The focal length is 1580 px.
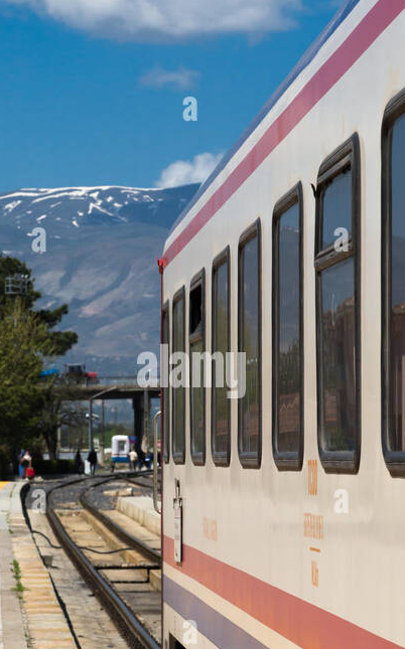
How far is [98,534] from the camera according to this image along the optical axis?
121 feet

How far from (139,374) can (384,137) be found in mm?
5917

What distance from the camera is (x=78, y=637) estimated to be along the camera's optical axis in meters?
18.0

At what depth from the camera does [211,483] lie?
8.82m

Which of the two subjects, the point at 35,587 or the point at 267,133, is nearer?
the point at 267,133

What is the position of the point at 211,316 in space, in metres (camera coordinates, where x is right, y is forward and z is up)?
(0.05, 8.89, 0.04)

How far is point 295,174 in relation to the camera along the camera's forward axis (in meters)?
6.30

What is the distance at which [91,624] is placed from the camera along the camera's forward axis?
1937 cm

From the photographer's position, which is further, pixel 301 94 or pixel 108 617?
pixel 108 617

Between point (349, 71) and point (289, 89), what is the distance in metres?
1.28

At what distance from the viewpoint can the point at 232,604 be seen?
7961 millimetres

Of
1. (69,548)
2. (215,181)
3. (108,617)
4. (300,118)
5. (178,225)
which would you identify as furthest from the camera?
(69,548)

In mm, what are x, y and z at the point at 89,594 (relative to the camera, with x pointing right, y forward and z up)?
(-1658, 22841, -3945)

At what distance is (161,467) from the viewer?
11.6 m

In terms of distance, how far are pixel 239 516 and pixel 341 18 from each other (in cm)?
295

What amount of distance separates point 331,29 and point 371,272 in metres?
1.21

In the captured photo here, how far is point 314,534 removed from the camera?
5.79 m

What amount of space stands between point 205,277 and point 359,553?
4268 millimetres

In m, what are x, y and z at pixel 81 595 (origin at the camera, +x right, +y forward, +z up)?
(-1.76, 22.70, -3.94)

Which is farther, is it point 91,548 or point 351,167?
point 91,548

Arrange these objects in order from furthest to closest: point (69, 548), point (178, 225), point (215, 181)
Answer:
point (69, 548) > point (178, 225) > point (215, 181)

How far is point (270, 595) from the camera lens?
6.73 m

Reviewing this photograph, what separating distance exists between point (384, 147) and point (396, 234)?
12.6 inches
